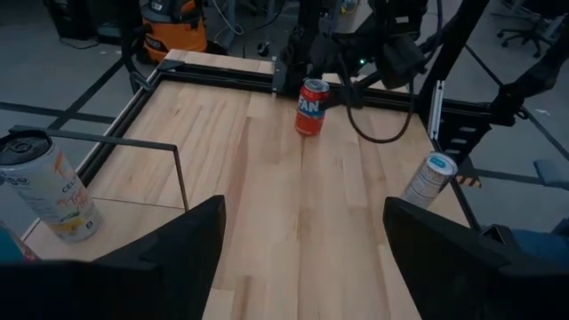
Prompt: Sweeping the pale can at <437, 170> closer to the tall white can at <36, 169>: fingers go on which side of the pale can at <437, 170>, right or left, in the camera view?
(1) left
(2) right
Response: 2

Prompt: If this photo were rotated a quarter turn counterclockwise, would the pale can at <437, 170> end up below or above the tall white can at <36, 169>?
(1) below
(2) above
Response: 2

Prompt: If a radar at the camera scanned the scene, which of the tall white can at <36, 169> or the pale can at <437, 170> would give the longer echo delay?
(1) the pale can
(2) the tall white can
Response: 1

